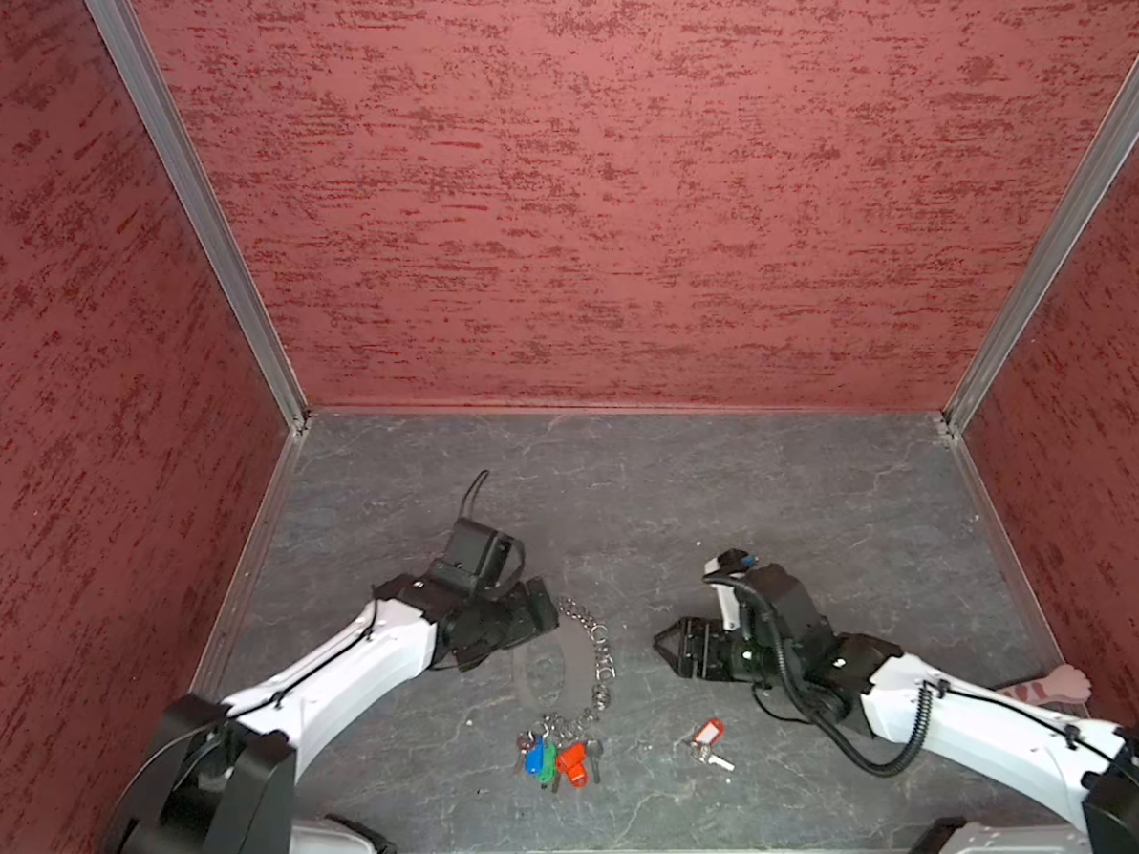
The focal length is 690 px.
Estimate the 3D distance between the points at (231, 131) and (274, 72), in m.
0.112
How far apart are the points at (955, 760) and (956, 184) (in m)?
0.774
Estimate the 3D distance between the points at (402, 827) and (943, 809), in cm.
63.4
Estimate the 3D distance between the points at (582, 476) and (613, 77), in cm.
57.7
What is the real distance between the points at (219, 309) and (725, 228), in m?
0.764
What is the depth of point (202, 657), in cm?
98.5
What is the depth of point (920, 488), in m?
1.145
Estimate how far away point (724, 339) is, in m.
1.154
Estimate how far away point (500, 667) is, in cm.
93.2
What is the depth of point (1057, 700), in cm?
88.7
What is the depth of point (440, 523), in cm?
108.3
